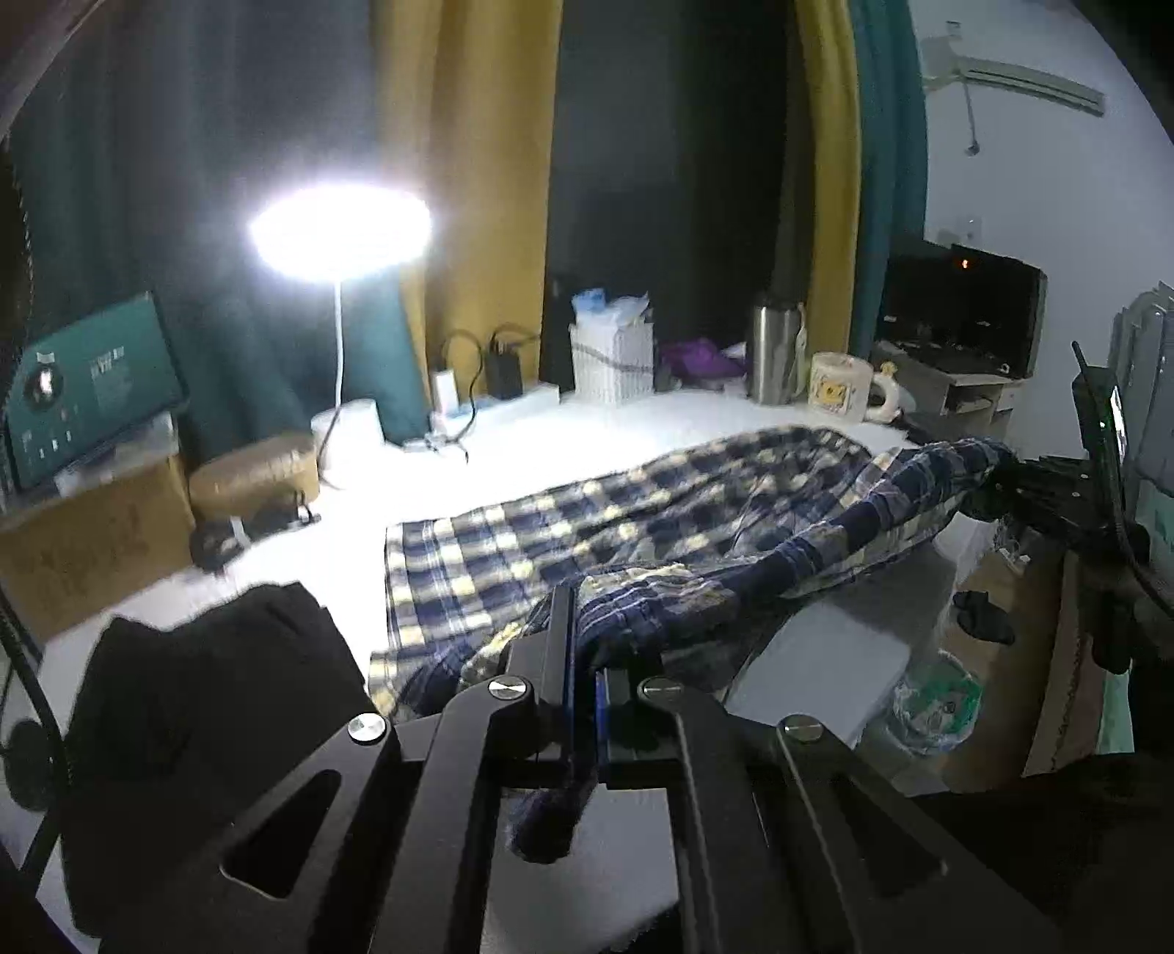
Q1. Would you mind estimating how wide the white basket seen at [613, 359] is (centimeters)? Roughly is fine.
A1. about 12 centimeters

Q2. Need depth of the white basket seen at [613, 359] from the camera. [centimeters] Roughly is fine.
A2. about 62 centimeters

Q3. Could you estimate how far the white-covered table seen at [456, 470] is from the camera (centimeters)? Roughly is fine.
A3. about 51 centimeters

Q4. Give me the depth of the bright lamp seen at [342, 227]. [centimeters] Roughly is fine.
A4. about 31 centimeters

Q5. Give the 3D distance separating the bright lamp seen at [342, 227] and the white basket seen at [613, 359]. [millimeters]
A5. about 405 millimeters

